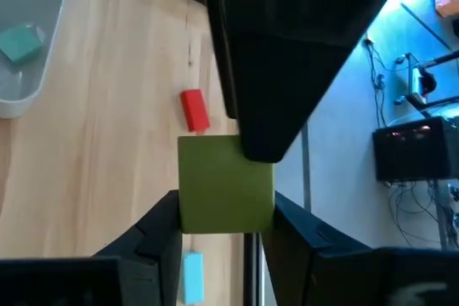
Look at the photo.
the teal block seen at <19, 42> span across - 1.6 in
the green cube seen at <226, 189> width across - 1.2 in
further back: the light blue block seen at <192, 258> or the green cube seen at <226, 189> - the light blue block
